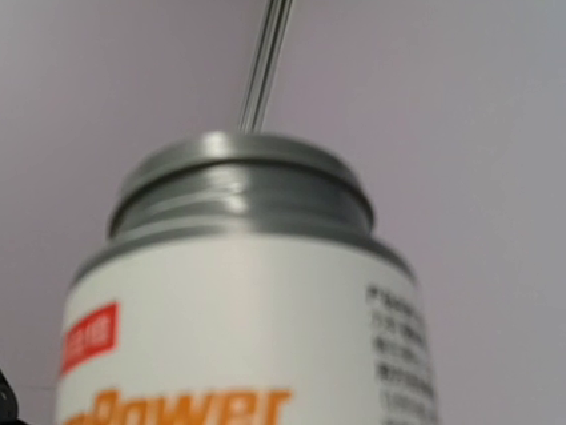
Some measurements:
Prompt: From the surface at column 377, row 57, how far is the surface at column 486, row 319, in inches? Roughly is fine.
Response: Looks like 17 inches.

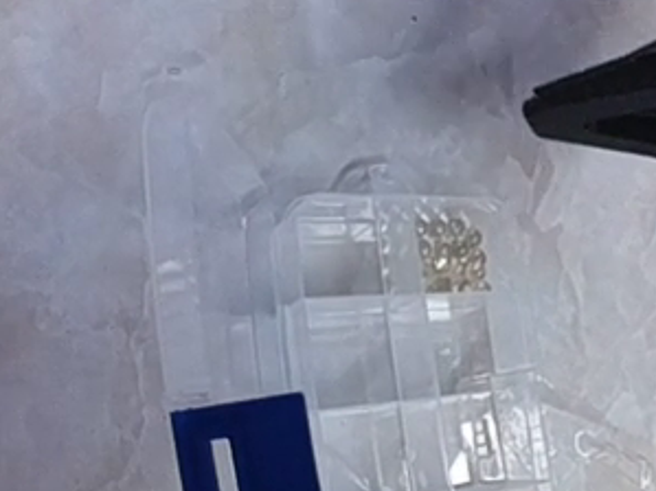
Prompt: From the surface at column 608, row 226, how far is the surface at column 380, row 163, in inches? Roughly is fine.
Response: Looks like 3 inches.

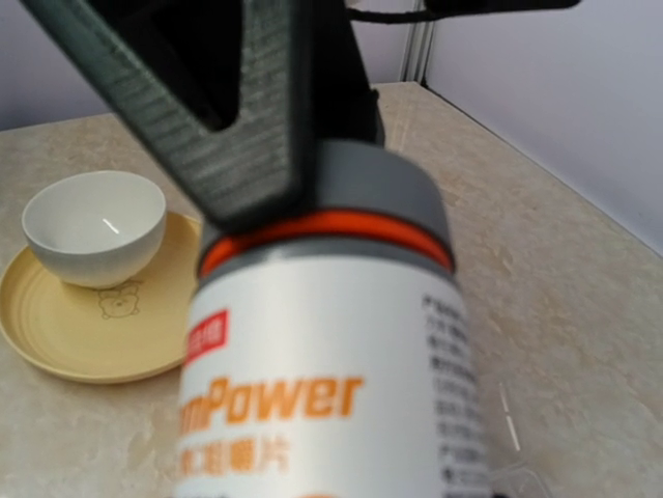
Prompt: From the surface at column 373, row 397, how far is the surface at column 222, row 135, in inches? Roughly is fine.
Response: Looks like 2 inches.

